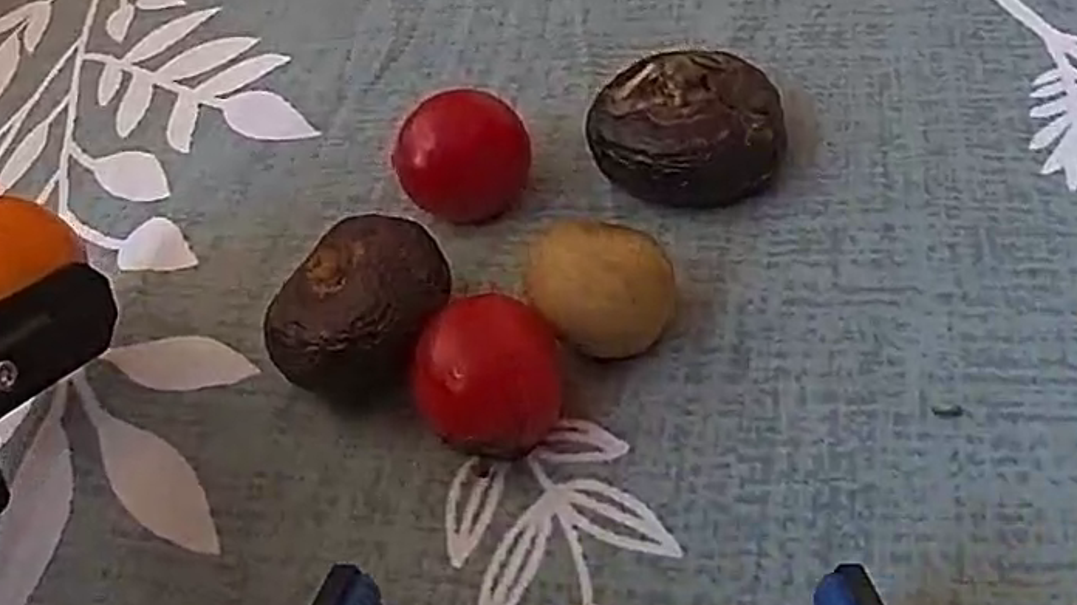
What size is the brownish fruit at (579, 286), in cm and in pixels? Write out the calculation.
Real span ≈ 2.7 cm
Edge pixels: (525, 276), (674, 304)
Apparent span = √((674 - 525)² + (304 - 276)²) = 152 px
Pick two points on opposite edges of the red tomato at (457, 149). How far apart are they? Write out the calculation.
Real span ≈ 3.0 cm
Edge pixels: (415, 107), (511, 203)
Apparent span = √((511 - 415)² + (203 - 107)²) = 136 px
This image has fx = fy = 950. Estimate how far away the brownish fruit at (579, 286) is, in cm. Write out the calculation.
Depth = focal length × real span / apparent span = 950 × 2.7 / 152 = 16.9 cm
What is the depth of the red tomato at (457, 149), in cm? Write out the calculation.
Depth = focal length × real span / apparent span = 950 × 3.0 / 136 = 21.0 cm
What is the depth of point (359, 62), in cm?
25.7
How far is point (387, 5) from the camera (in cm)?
27.4
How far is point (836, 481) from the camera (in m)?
0.151
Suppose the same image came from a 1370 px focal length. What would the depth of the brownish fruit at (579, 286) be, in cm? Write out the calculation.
Depth = focal length × real span / apparent span = 1370 × 2.7 / 152 = 24.3 cm
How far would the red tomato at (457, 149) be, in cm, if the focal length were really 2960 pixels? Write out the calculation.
Depth = focal length × real span / apparent span = 2960 × 3.0 / 136 = 65.3 cm
